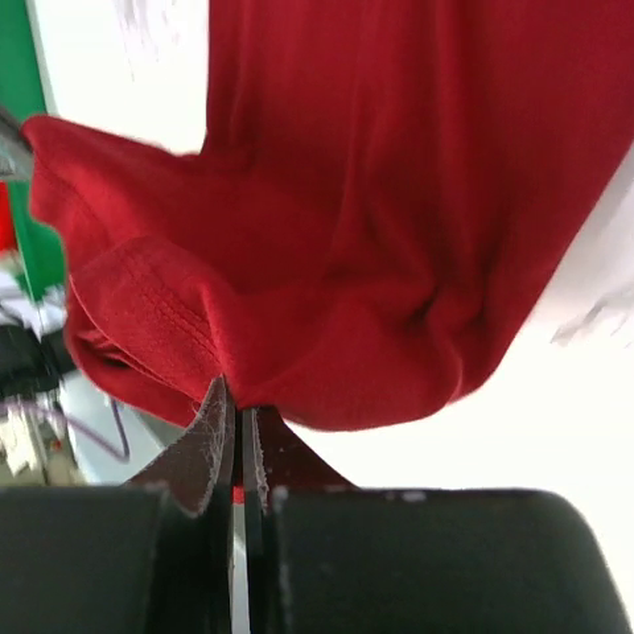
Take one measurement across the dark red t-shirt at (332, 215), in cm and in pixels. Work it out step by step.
True size ~ 21.8 cm
Edges: (35, 215), (587, 215)
Size in pixels = 587 - 35 = 552 px
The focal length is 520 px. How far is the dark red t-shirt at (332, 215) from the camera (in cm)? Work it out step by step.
Depth = focal length * true size / size in pixels = 520 * 21.8 / 552 = 20.5 cm
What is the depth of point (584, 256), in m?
0.17
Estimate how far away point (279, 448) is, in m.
0.09
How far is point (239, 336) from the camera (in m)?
0.15
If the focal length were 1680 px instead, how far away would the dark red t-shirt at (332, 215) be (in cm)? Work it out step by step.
Depth = focal length * true size / size in pixels = 1680 * 21.8 / 552 = 66.3 cm
